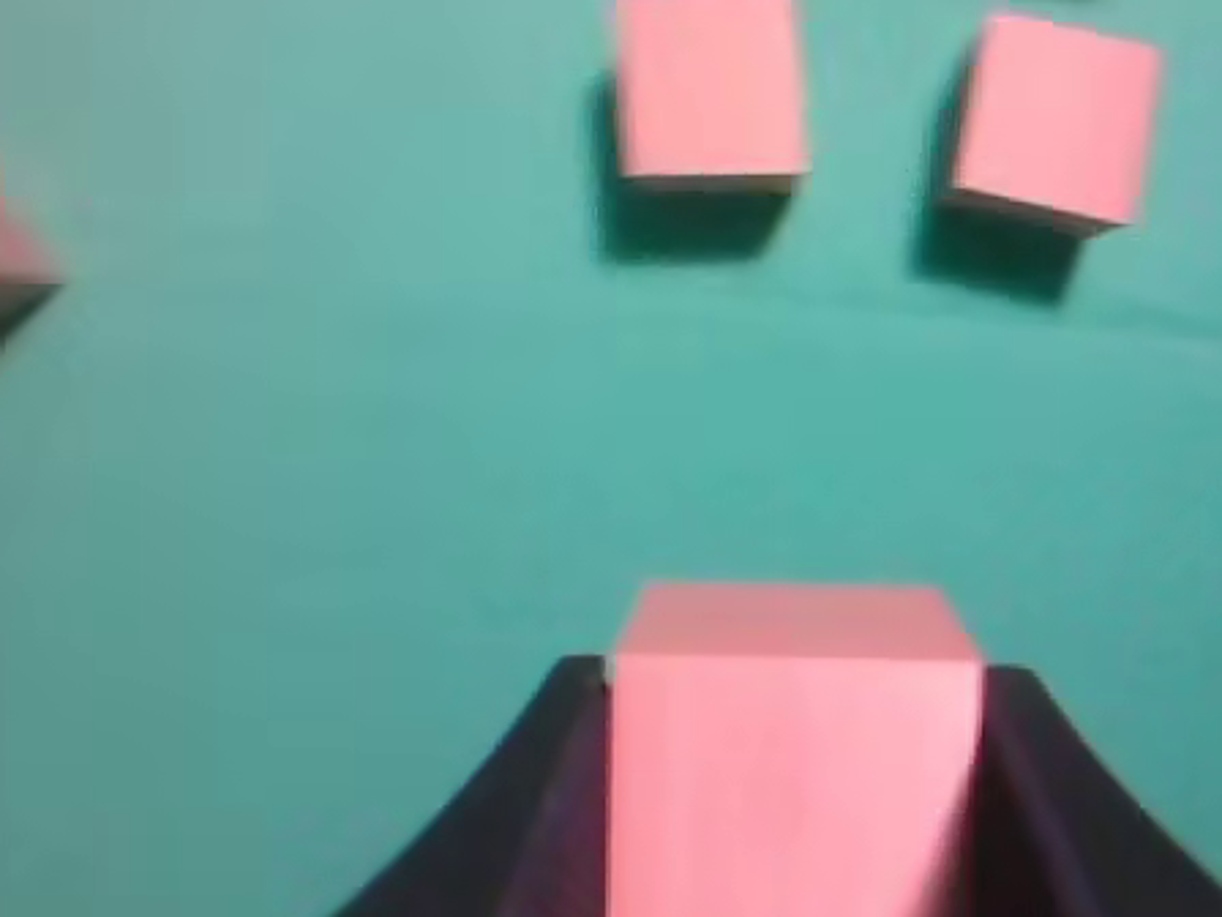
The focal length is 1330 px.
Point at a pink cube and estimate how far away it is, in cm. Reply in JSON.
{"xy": [1059, 99], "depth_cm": 22.7}
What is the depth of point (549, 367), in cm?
25.4
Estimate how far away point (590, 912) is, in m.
0.102
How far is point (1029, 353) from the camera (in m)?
0.257
